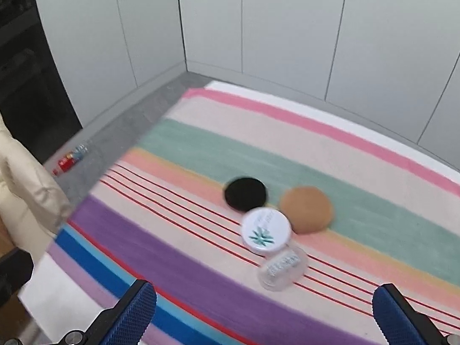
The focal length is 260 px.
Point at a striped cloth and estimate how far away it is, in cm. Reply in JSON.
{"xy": [197, 276], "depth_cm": 27.7}
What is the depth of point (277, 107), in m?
0.456
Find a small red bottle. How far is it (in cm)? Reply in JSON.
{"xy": [69, 159], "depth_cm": 94.4}
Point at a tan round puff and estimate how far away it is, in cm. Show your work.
Location: (306, 209)
Endpoints: (293, 187), (322, 231)
Span in pixels = √((322 - 293)² + (231 - 187)²) = 53 px
Actual span ≈ 6.6 cm
Distance = focal length · actual span / span in pixels = 260 · 6.6 / 53 = 32.4 cm
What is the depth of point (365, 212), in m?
0.333
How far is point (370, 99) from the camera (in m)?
0.986
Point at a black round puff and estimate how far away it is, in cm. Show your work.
Location: (245, 194)
Endpoints: (225, 201), (265, 186)
Span in pixels = √((265 - 225)² + (201 - 186)²) = 43 px
Actual span ≈ 5.4 cm
Distance = focal length · actual span / span in pixels = 260 · 5.4 / 43 = 32.7 cm
